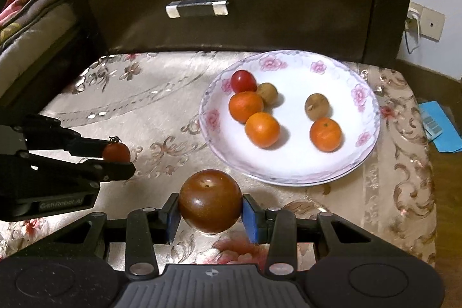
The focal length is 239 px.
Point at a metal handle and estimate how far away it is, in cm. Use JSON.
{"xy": [196, 6], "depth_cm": 27.8}
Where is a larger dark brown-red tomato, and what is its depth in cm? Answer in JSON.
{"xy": [210, 200], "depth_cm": 11.9}
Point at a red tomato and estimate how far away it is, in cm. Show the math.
Position in the image: (243, 80)
Opposite edges: (230, 82), (255, 79)
Apparent size = sqrt((255 - 230)^2 + (82 - 79)^2) = 25 px
Actual size: about 2.8 cm
Distance from the camera = focal length * actual size / apparent size = 239 * 2.8 / 25 = 26.8 cm
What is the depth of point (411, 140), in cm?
19.3
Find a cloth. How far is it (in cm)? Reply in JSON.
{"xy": [148, 94], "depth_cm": 32.9}
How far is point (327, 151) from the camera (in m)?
0.199
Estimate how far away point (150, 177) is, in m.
0.244
